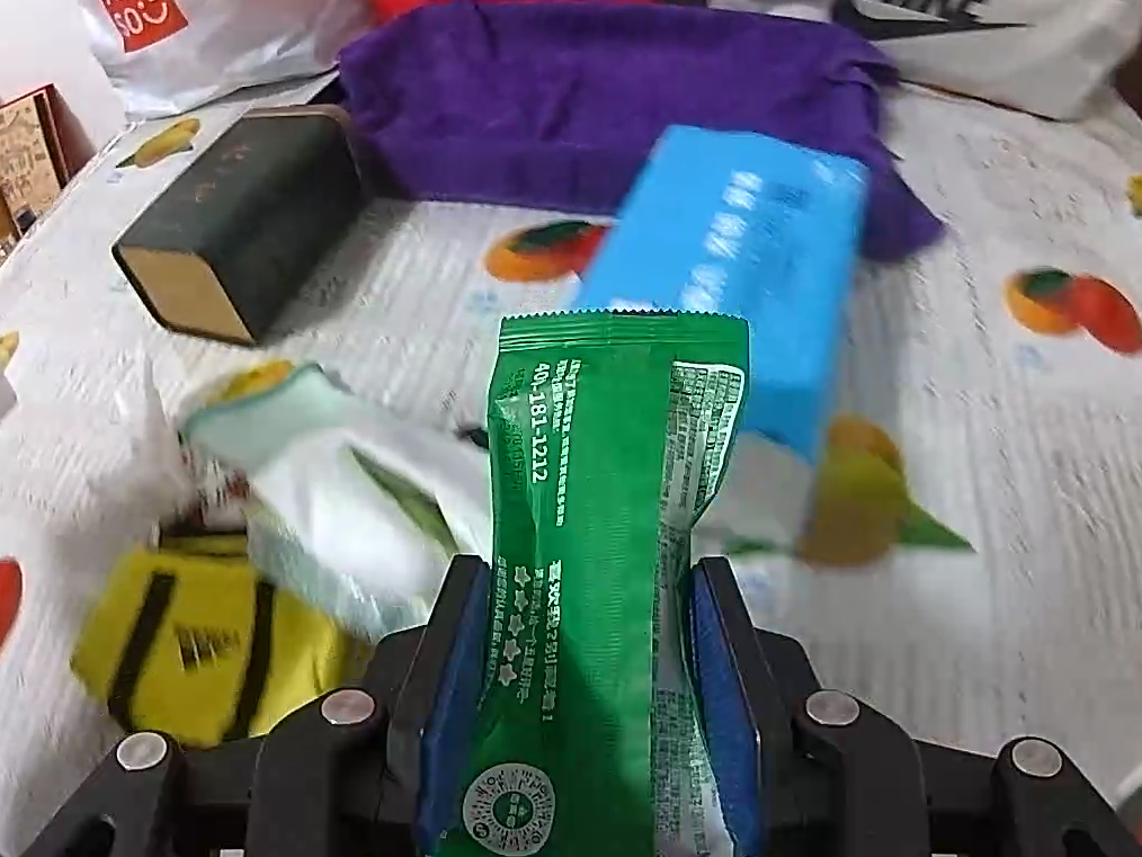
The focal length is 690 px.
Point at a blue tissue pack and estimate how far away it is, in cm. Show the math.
Position in the image: (747, 225)
Edges: (601, 248), (841, 313)
Size in pixels = √((841 - 601)² + (313 - 248)²) = 249 px
Physical size ≈ 8.4 cm
Distance = focal length × physical size / size in pixels = 690 × 8.4 / 249 = 23.3 cm
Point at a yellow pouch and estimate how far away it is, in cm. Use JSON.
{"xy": [190, 648], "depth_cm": 18.9}
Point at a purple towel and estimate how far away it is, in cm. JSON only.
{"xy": [541, 104], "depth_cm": 40.5}
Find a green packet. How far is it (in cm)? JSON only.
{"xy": [590, 836], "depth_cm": 8.4}
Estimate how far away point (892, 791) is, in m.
0.060
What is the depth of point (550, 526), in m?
0.112
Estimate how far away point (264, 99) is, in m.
0.487
